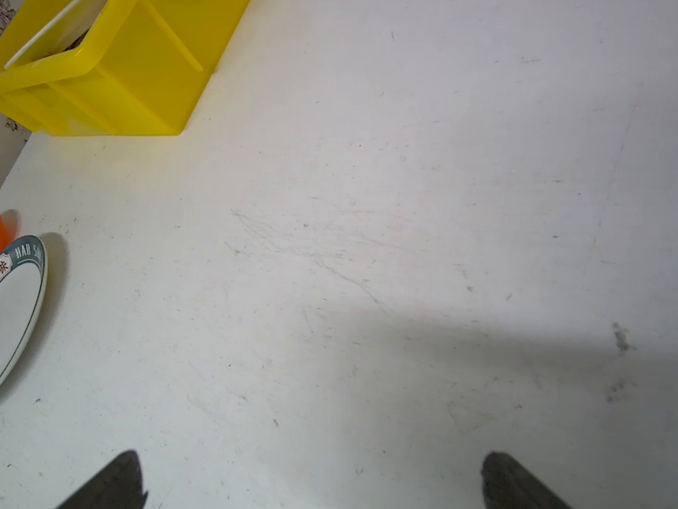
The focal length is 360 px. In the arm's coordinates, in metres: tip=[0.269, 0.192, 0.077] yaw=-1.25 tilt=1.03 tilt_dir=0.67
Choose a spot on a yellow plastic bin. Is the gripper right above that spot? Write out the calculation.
Yellow plastic bin: pixel (124, 85)
Spot straight below the gripper: (388, 466)
Gap right in the image ≈ -0.171 m
Gap up in the image ≈ 0.256 m
Image right, in the arm's axes = (cos(yaw), sin(yaw)) = (cos(-1.25), sin(-1.25)) = (0.315, -0.949)
Image up, in the arm's axes = (-sin(yaw), cos(yaw)) = (0.949, 0.315)
Move = gap right × image right + gap up × image up = -0.171 × (0.315, -0.949) + 0.256 × (0.949, 0.315) = (0.189, 0.243) m
New position = tip + move = (0.269, 0.192) + (0.189, 0.243) = (0.458, 0.435) m
Length of the move = √(0.189² + 0.243²) = 0.308 m
Lined up (within 0.02 m)? 0.308 ≥ 0.02, so no
